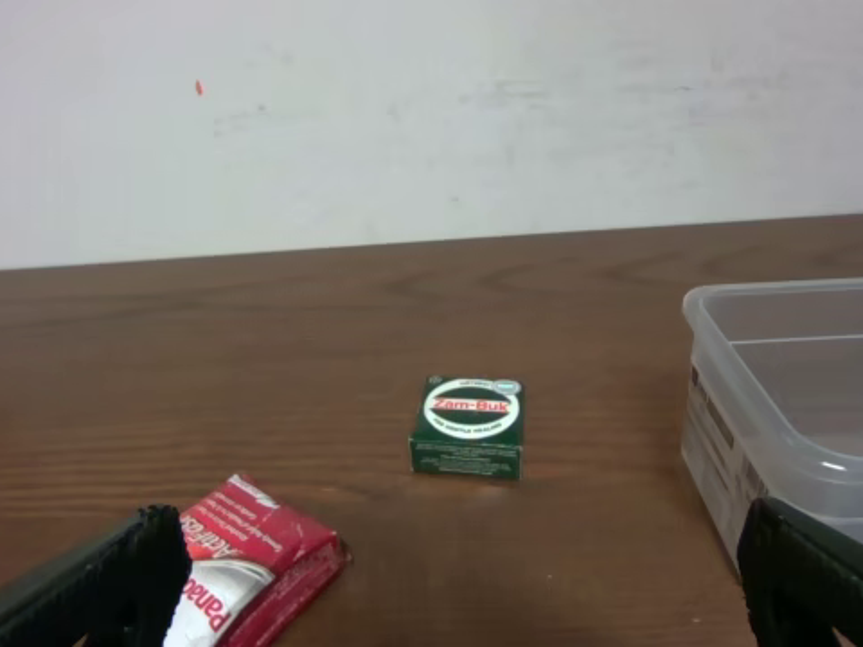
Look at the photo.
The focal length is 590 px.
How much further along its pointing direction must the tool tip go to reach the level of the red ActiFast packet located at x=266, y=554? Roughly is fine. -> Still 109 mm.
Find the gripper-frame vertical offset from the pointing axis to the red ActiFast packet located at x=266, y=554. Roughly is fine. -> I'd say 125 mm down.
How much left-right adjustment before the fingers are lined up with the small green Zam-Buk box located at x=466, y=441? Roughly is fine. -> 10 mm right, approximately.
Should the jaws be shifted right to match up with the red ActiFast packet located at x=266, y=554? Return a boolean. -> false
How far should the end effector advance along its axis to be level with the small green Zam-Buk box located at x=466, y=441? Roughly is fine. -> 189 mm or so.
Give me the depth of the container located at x=853, y=398. Roughly is fine. -> It's roughly 345 mm from the lens.
Is the gripper currently to the right of the container located at x=853, y=398, so that it must move left? Return a boolean. -> false
